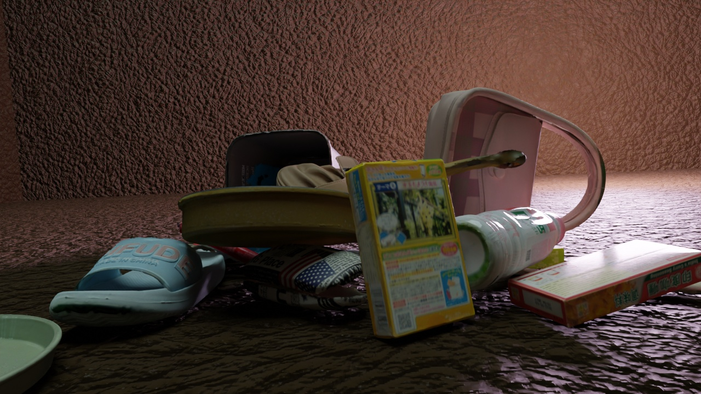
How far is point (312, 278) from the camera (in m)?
0.462
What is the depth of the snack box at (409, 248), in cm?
42.0
